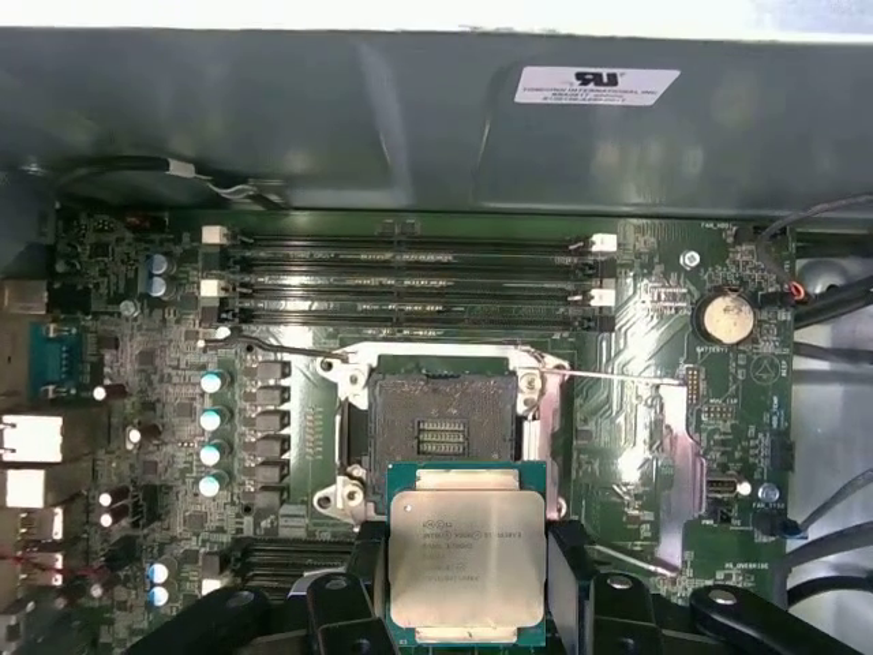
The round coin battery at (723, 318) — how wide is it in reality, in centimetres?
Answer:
2.3 centimetres.
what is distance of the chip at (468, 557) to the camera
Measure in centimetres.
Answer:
14.8 centimetres.
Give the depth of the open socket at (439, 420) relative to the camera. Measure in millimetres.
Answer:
218 millimetres.
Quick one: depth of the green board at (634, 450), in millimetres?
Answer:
220 millimetres.
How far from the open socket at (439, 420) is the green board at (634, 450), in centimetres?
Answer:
8.1 centimetres.
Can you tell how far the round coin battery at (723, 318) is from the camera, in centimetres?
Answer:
21.3 centimetres.
